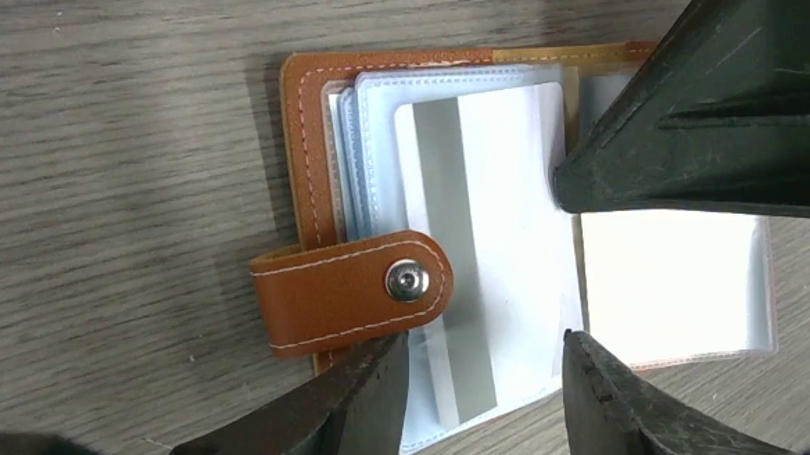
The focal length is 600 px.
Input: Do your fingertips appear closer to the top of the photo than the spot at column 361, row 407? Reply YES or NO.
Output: YES
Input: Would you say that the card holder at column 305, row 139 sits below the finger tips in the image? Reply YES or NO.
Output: NO
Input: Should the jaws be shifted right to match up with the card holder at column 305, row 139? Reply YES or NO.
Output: NO
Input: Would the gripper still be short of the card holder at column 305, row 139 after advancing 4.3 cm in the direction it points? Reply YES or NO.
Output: NO
